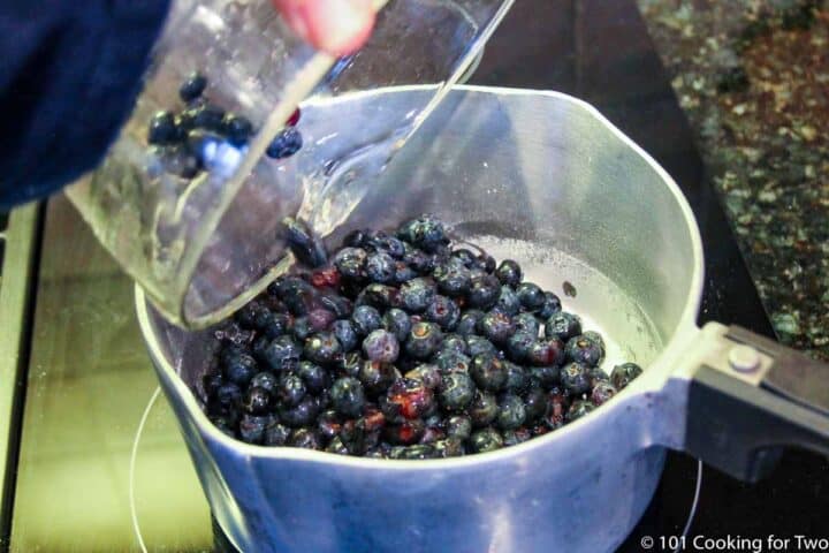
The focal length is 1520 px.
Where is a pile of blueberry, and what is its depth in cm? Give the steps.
Position in the image: (404, 354)
Endpoints: (218, 350), (639, 368)
Size in the image = √((639 - 218)² + (368 - 350)²) = 421 px
Physical size ≈ 16.2 cm
Distance from the camera = focal length · physical size / size in the image = 1520 · 16.2 / 421 = 58.5 cm
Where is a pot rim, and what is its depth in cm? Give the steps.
Position in the image: (476, 459)
Endpoints: (199, 431), (701, 251)
Size in the image = √((701 - 199)² + (431 - 251)²) = 533 px
Physical size ≈ 16.4 cm
Distance from the camera = focal length · physical size / size in the image = 1520 · 16.4 / 533 = 46.8 cm
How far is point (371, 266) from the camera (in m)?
0.617
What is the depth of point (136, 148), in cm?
47.4
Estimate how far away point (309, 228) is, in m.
0.579
